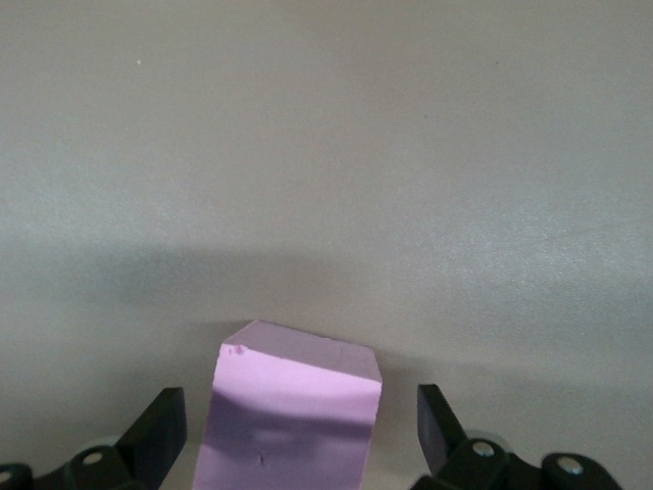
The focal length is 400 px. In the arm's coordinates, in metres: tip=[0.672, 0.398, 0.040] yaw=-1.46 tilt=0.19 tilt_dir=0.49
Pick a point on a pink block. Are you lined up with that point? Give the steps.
Pink block: at (291, 420)
Where the gripper would land: (302, 390)
Error right in the image ~ -0.003 m
Error up in the image ~ -0.007 m
Image right, in the arm's axes = (cos(yaw), sin(yaw)) = (cos(-1.46), sin(-1.46)) = (0.111, -0.994)
Image up, in the arm's axes = (-sin(yaw), cos(yaw)) = (0.994, 0.111)
Move = error right * image right + error up * image up = -0.003 * (0.111, -0.994) + (-0.007) * (0.994, 0.111) = (-0.007, 0.002) m
Goal = tip + move = (0.672, 0.398) + (-0.007, 0.002) = (0.665, 0.400) m
Length of the move = sqrt((-0.007)**2 + 0.002**2) = 0.007 m
Lined up (within 0.02 m)? 0.007 < 0.02, so yes
